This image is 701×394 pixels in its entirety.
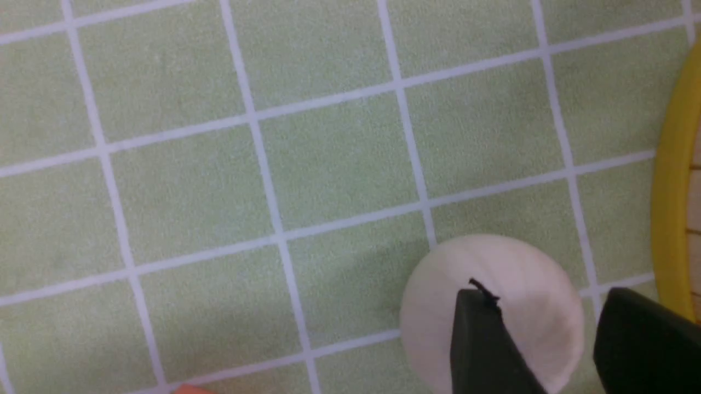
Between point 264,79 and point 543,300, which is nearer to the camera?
point 543,300

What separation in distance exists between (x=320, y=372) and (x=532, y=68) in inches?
4.74

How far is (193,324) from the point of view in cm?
16.1

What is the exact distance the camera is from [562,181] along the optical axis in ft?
0.531

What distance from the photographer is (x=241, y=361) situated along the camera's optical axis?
162 millimetres

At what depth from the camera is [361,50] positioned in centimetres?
15.8

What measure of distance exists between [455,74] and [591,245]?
7.2 cm

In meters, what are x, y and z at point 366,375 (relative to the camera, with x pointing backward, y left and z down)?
(-0.164, -0.004, 0.057)

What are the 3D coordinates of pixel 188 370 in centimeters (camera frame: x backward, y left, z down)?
(-16.2, 5.4, 5.5)

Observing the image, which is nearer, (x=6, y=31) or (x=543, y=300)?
(x=543, y=300)

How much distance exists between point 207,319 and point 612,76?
0.153m

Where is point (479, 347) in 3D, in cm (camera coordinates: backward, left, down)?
(-9.0, -2.3, 2.6)

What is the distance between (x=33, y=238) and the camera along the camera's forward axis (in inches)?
6.25

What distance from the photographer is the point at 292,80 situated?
0.158 m

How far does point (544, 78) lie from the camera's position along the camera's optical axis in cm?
16.0

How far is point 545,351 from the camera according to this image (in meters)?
0.128

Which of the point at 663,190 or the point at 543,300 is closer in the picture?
the point at 543,300

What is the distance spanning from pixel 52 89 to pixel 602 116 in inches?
6.91

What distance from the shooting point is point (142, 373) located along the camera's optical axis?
16.2 cm

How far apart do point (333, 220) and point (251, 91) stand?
4.9cm

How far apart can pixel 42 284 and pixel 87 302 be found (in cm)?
1.5
